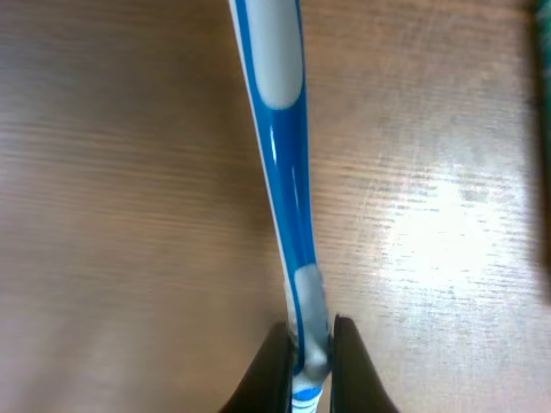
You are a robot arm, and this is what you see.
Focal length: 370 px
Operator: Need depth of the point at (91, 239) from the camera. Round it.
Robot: 11 centimetres
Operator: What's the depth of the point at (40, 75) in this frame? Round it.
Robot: 9 centimetres
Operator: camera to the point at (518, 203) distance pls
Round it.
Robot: 9 centimetres
